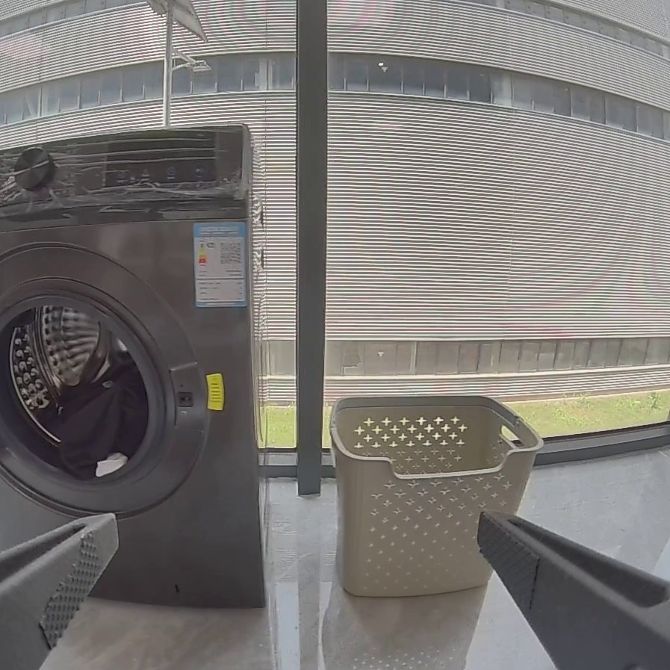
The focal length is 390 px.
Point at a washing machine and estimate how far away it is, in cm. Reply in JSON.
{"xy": [82, 286], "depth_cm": 49.8}
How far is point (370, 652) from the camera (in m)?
0.549
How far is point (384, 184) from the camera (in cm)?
96.2
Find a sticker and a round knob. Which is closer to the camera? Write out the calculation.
Sticker: at (221, 246), depth ≈ 48.7 cm
Round knob: at (32, 166), depth ≈ 44.1 cm
Compare the depths: 44.1 < 48.7
Closer to the camera: round knob
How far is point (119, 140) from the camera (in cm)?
45.5
